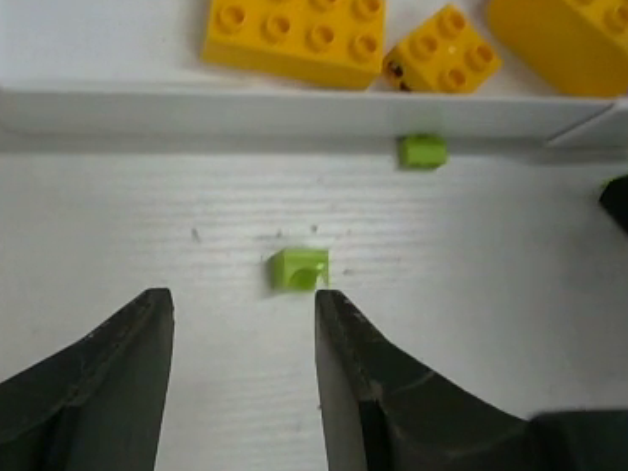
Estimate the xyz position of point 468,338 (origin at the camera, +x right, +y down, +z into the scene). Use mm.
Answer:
(58, 38, 252)

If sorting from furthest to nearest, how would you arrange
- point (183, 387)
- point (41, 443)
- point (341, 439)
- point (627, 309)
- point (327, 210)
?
point (627, 309)
point (327, 210)
point (183, 387)
point (341, 439)
point (41, 443)

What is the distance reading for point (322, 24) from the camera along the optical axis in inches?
9.03

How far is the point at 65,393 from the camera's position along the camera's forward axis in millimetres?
86

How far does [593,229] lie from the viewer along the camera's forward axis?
279mm

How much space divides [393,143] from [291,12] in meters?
0.063

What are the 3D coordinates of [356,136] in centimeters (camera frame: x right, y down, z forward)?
(1.6, -3.7, 25.0)

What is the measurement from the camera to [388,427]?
74 millimetres

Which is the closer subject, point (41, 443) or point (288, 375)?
point (41, 443)

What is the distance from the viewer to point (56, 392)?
0.283 ft

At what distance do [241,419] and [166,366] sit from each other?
0.285 ft

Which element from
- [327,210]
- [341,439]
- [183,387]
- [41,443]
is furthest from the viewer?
[327,210]

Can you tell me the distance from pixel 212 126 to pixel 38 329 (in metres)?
0.088

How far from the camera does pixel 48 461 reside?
67 millimetres

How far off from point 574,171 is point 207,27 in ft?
0.535

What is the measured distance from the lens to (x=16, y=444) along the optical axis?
6.3 centimetres

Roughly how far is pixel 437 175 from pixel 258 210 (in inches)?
2.92

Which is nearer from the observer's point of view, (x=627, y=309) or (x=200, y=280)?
(x=200, y=280)

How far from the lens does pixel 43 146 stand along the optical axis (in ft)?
0.718

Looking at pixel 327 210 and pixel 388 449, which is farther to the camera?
pixel 327 210

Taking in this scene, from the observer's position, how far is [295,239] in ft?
0.786

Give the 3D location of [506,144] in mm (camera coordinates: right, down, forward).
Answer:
(79, -37, 275)

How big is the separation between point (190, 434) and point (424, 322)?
94mm
